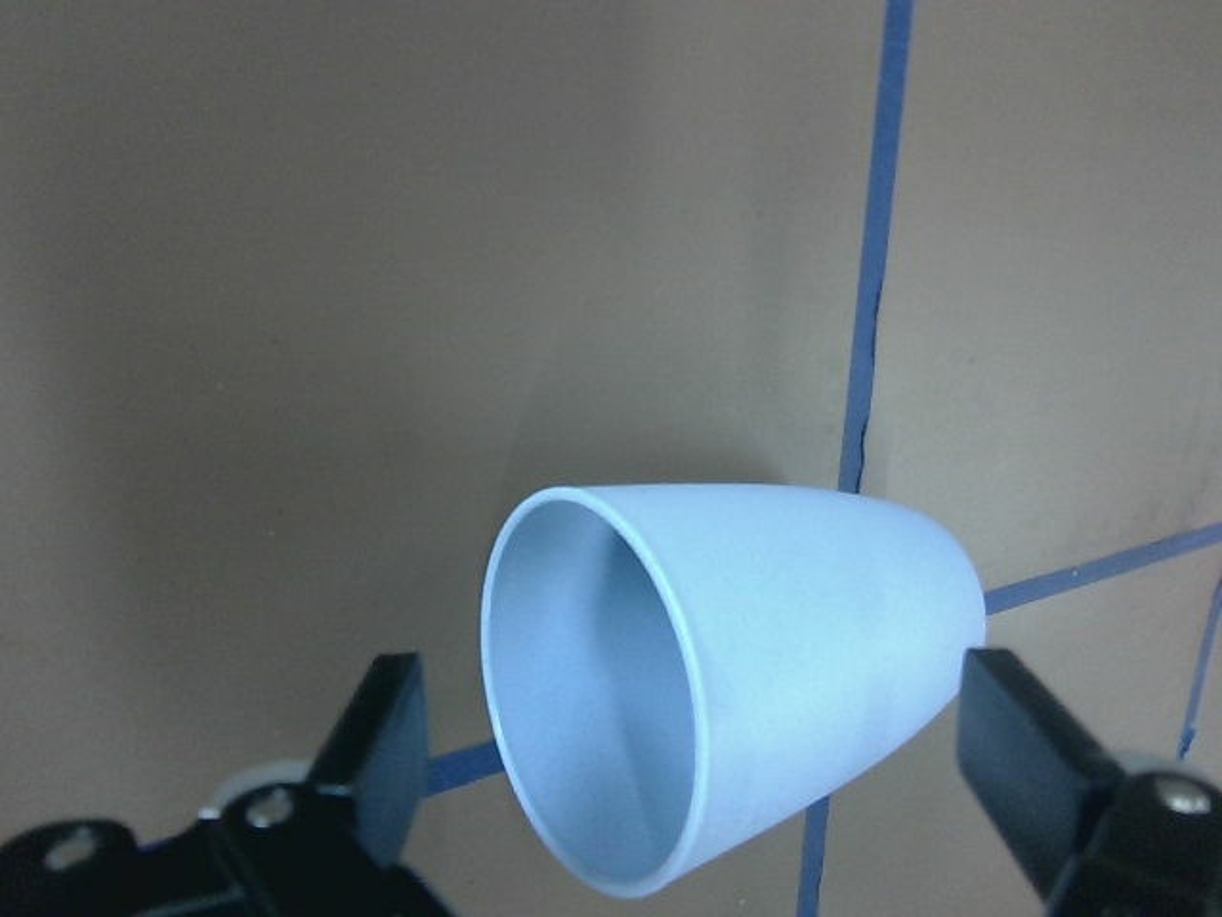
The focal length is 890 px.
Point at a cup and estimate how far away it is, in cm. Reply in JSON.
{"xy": [711, 650], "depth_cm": 15.0}
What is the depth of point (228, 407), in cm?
17.6
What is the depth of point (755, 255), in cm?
23.2
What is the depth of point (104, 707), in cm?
17.8
